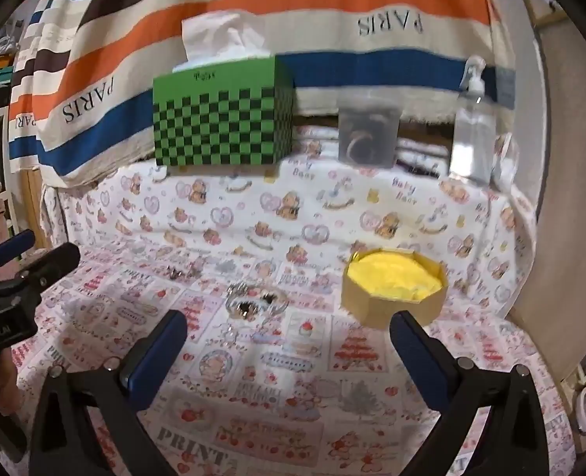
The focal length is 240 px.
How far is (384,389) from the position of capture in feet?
0.516

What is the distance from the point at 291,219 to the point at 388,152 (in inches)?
6.22

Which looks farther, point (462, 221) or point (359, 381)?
point (462, 221)

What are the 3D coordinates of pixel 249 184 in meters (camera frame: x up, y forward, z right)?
(0.070, 0.304, -0.057)

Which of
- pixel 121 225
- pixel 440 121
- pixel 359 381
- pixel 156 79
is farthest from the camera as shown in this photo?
pixel 121 225

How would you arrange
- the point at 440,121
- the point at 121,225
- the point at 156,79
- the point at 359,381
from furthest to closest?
the point at 121,225 → the point at 440,121 → the point at 156,79 → the point at 359,381

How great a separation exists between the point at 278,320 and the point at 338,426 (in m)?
0.126

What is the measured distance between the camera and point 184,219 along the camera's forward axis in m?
0.341

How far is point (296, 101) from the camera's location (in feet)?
1.133

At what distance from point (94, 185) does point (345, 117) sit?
477 mm

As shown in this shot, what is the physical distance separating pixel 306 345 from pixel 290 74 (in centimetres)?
35.3

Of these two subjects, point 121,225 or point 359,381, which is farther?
point 121,225

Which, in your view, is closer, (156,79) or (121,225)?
(156,79)

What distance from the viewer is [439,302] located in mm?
212

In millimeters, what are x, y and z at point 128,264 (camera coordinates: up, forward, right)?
(-39, 303, -252)

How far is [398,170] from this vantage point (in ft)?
0.970

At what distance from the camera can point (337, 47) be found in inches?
11.16

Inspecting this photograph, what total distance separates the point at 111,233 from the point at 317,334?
44.6cm

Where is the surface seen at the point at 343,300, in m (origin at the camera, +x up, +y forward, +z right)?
(-0.071, 0.264, 0.058)

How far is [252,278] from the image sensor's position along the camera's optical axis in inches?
11.91

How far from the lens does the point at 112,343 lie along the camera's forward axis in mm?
168

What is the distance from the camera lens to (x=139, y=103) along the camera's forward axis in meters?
0.285

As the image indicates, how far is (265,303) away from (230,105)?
0.765 feet
